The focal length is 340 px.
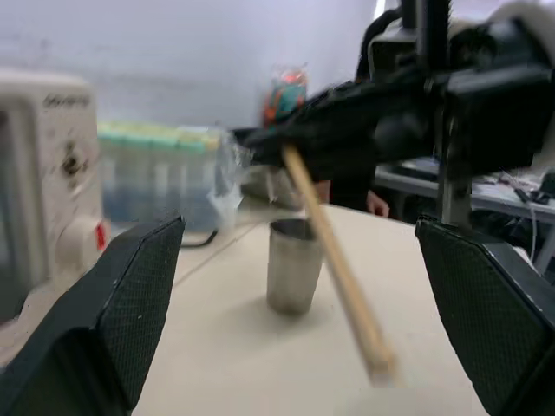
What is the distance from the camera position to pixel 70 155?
0.234 meters

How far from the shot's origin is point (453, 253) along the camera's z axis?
83 millimetres

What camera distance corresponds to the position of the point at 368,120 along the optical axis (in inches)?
5.05

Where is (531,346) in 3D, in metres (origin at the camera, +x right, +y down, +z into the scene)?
(0.046, 0.024, 0.058)

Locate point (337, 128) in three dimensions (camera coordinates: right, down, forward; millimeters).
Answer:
(25, -30, 129)

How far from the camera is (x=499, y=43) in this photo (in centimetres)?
11.1

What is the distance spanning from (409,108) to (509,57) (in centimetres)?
3.4

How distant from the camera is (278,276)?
1.072ft

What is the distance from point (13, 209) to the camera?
208mm

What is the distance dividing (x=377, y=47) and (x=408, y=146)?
67 mm

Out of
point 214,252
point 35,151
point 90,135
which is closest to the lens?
point 35,151

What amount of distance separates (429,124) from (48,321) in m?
0.132

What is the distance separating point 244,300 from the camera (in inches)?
14.08

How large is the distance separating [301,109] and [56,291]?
8.60 inches

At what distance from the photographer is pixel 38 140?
0.208m

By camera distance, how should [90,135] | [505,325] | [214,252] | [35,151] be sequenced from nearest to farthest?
[505,325] → [35,151] → [90,135] → [214,252]

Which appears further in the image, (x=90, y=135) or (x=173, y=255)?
(x=90, y=135)

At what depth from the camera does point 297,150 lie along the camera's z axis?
0.136m

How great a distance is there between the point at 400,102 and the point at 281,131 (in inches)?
1.81

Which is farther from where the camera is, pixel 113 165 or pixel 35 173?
pixel 113 165

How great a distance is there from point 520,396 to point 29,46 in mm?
687

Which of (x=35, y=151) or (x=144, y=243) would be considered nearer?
(x=144, y=243)

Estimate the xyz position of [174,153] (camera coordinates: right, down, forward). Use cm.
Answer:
(-13.4, -7.6, 47.7)
